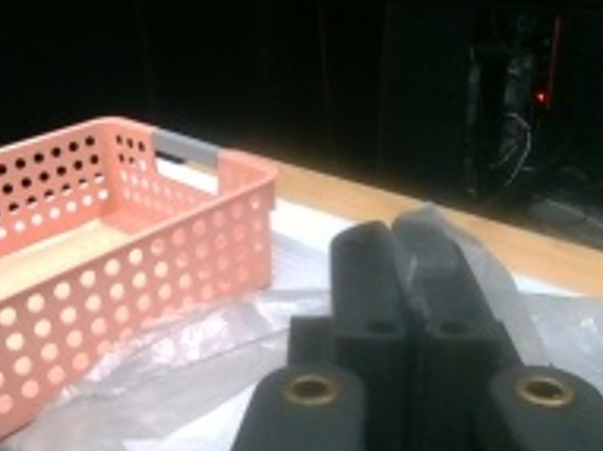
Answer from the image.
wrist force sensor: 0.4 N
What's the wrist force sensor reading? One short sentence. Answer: The wrist force sensor reads 0.4 N.
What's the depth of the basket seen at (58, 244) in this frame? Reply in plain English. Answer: That's 0.56m.
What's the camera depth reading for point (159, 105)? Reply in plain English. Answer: It's about 1.59m away.
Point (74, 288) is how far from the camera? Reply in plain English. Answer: The depth is 0.36m.
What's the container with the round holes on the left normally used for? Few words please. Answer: Storing and carrying small items
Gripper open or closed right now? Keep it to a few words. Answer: Closed, or very nearly
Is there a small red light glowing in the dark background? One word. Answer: Yes
